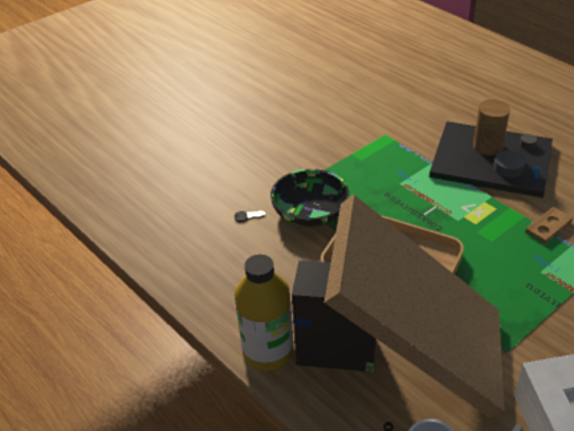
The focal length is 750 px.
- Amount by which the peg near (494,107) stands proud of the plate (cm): 7
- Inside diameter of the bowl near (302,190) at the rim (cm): 10
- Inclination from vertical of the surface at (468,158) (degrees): 90
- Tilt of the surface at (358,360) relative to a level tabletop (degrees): 90
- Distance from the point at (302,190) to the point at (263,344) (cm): 32
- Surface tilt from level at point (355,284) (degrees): 43
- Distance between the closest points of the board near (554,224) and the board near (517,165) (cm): 3
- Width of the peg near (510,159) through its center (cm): 4
